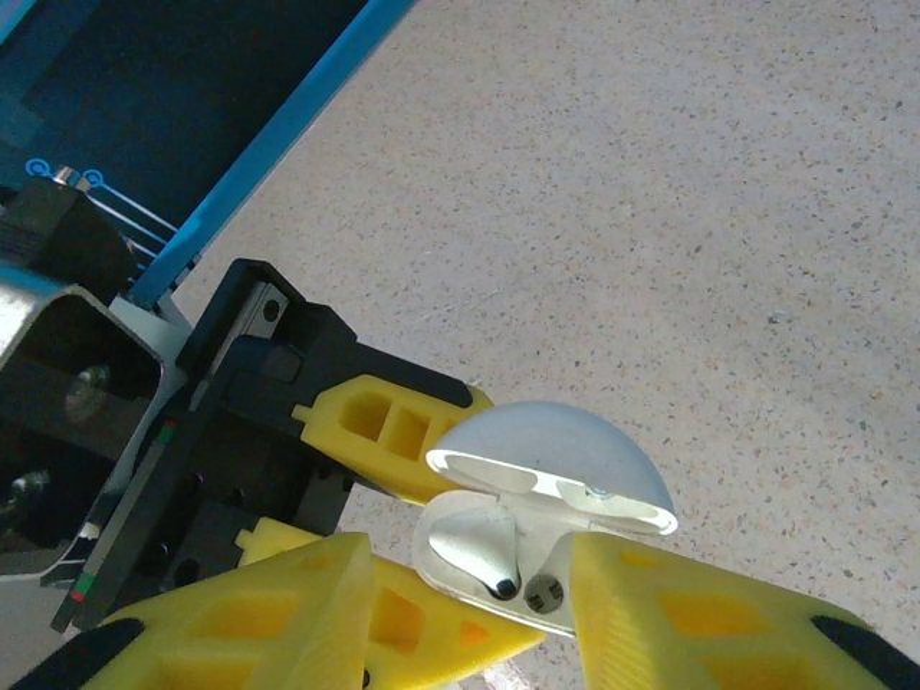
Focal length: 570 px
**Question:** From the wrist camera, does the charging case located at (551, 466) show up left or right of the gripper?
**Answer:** Right, that's it.

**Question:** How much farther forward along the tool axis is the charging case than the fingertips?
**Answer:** Approximately 11 mm.

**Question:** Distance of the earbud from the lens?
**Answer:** 107 mm.

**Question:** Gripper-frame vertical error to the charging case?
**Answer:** Around 11 mm up, I think.

